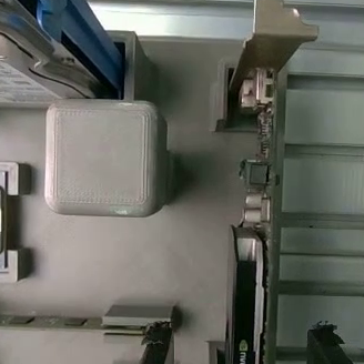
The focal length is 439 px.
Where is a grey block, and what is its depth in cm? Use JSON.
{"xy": [106, 155], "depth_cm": 10.6}
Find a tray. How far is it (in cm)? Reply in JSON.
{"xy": [189, 261], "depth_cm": 25.0}
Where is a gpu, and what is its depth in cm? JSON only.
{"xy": [247, 317], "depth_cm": 17.8}
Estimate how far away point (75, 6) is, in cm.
13.7
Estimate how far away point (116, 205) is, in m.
0.11
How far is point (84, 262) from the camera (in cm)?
24.9
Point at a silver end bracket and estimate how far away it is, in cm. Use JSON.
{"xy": [271, 36], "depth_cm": 12.9}
